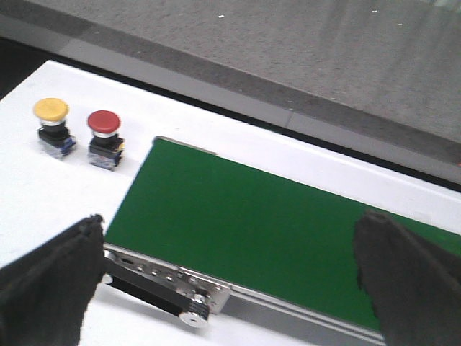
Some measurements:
For a 6.4 cm opening, is the red button at (104, 122) narrow enough? Answer yes or no. Yes.
